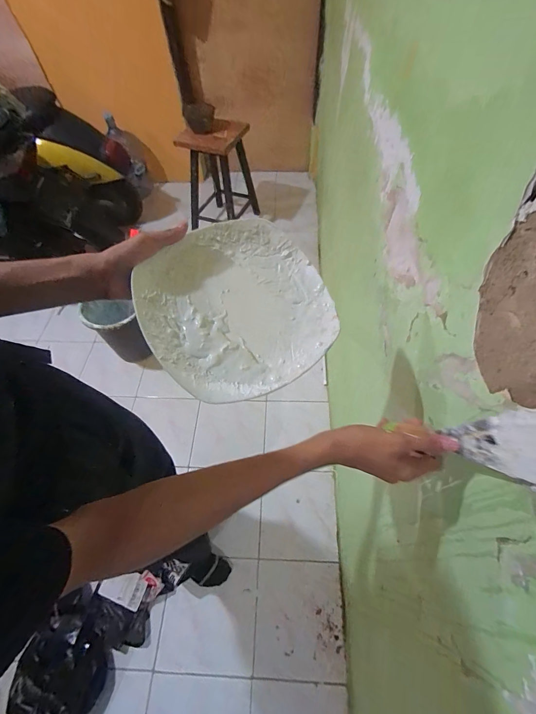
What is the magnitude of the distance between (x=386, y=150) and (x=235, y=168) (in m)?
1.85

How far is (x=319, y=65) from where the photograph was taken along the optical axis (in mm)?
1956

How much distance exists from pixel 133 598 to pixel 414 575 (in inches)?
37.64

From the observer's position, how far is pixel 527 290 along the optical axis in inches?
11.31

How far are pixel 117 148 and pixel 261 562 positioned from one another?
212.8cm

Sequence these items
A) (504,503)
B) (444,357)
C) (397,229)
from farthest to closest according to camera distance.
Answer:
(397,229), (444,357), (504,503)

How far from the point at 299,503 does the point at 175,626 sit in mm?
546

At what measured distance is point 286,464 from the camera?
35.8 cm

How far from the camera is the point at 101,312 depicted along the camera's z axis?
1424 millimetres

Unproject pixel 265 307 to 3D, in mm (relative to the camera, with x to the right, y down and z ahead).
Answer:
(-3, -67, 426)

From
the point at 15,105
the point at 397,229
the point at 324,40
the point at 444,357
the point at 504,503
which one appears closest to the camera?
the point at 504,503

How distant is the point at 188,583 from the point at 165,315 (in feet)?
3.48

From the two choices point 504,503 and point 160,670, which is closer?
point 504,503

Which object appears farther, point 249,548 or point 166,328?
point 249,548

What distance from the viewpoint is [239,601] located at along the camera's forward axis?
104.3 centimetres

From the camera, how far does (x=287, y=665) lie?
953mm

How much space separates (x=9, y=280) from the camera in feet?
1.24

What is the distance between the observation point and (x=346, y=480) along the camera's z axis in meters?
1.22

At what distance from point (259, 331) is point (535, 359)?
280mm

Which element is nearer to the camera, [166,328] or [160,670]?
[166,328]

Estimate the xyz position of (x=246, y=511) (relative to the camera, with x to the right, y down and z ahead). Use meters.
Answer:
(-0.081, 0.577, 1.188)

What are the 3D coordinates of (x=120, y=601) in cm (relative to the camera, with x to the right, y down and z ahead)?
(-47.5, 78.7, 102.4)

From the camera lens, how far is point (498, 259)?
1.070 ft
